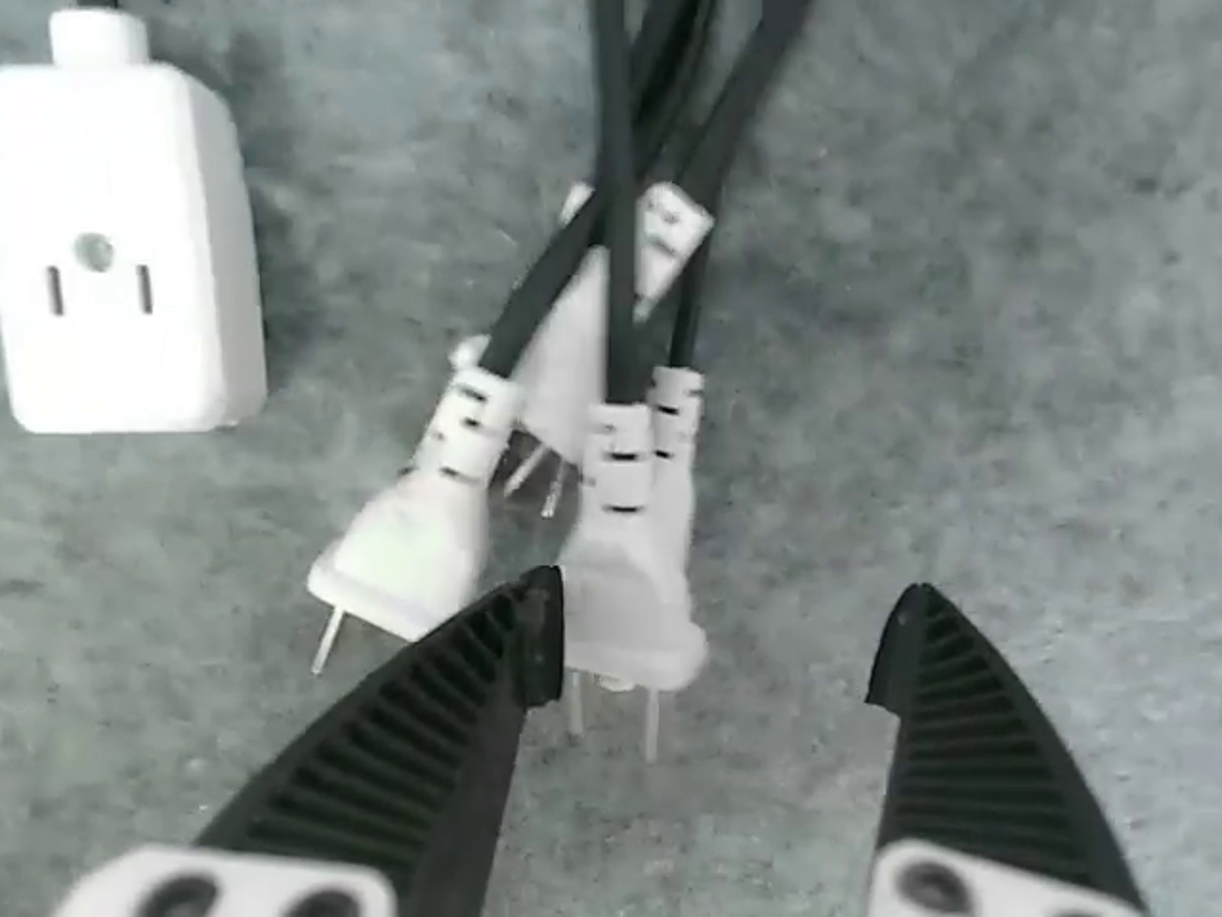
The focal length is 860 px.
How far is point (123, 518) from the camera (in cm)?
14.9
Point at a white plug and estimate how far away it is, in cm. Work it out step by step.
Pixel: (405, 564)
Opposite edges: (375, 498), (479, 576)
Size in pixels = √((479 - 375)² + (576 - 498)²) = 130 px
Actual size ≈ 1.8 cm
Depth = focal length × actual size / size in pixels = 860 × 1.8 / 130 = 11.9 cm
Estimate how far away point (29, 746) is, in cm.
15.6
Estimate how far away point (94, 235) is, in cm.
11.9
